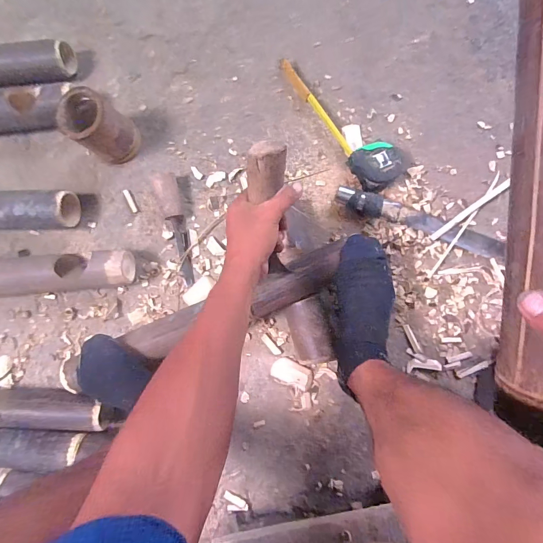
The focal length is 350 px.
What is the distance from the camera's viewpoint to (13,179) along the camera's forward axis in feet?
2.273

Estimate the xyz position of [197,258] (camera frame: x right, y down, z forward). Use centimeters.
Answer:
(-13.6, -2.3, 63.3)

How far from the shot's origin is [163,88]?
0.652 m

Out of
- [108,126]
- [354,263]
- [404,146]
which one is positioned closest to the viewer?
[354,263]

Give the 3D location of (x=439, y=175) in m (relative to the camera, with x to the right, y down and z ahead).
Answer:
(0.301, -0.172, 0.621)

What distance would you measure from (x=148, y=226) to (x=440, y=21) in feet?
2.226

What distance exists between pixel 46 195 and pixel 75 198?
4.4 centimetres

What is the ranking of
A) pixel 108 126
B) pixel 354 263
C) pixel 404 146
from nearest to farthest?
1. pixel 354 263
2. pixel 108 126
3. pixel 404 146

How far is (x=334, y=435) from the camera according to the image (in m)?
0.577

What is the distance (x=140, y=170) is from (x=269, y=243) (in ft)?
1.224

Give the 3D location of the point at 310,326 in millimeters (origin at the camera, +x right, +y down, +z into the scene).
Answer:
(63, 89, 556)

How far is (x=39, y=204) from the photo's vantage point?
0.601m

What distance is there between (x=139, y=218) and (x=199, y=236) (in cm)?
12.3

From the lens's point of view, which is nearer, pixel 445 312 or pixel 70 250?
pixel 445 312

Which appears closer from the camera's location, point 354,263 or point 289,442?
point 354,263

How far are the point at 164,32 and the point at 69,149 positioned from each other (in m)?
0.294

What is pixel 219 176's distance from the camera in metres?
0.648

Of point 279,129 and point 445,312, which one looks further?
point 279,129

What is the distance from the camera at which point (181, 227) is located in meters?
0.644

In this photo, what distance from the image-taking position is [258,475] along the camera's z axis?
1.914 ft

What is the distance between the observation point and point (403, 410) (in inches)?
11.51

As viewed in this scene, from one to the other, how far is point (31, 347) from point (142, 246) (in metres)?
0.281

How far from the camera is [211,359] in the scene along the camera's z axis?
322 millimetres
